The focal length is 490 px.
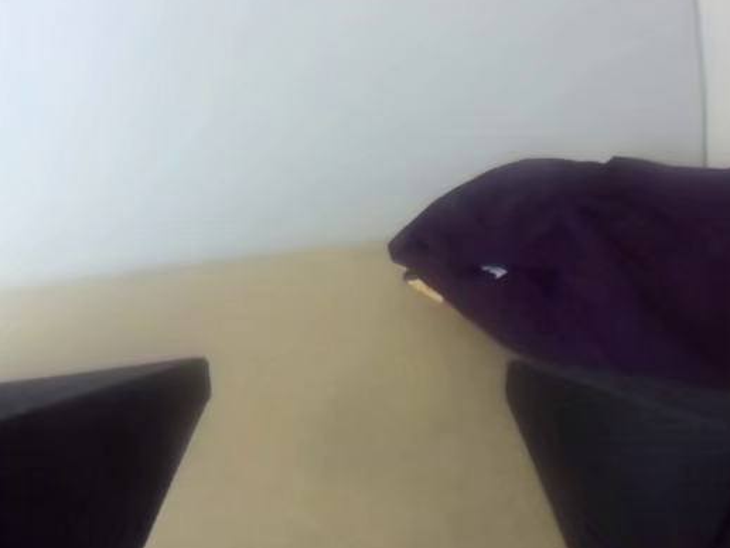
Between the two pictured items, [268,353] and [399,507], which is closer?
[399,507]

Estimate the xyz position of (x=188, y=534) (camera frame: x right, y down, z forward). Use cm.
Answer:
(-9.3, 14.0, 22.1)

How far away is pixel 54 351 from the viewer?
0.427 m

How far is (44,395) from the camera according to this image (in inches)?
2.29

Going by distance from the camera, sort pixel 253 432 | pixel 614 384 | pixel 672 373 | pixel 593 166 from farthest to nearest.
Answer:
pixel 593 166 → pixel 253 432 → pixel 672 373 → pixel 614 384

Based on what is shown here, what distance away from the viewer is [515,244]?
313 millimetres

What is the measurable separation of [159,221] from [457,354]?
573mm

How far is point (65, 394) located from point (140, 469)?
0.023 meters

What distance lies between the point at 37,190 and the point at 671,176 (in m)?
0.879

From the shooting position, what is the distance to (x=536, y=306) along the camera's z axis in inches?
11.38

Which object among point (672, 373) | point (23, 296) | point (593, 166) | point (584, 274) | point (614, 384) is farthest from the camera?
point (23, 296)

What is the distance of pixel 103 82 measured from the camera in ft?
2.045

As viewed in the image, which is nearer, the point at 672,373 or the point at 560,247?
the point at 672,373

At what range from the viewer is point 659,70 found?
0.630 m

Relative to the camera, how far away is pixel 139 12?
22.91 inches

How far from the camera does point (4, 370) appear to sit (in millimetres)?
401

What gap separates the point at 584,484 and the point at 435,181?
0.673 m

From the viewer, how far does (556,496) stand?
0.088m

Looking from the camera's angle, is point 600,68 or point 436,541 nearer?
point 436,541

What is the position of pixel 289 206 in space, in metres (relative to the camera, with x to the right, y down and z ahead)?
(-0.116, -0.104, 0.735)

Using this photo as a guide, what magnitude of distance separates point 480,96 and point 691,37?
0.400 metres

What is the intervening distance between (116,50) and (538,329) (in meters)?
0.681

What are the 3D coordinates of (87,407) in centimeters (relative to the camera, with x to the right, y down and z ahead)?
(-4.2, 2.1, 6.3)
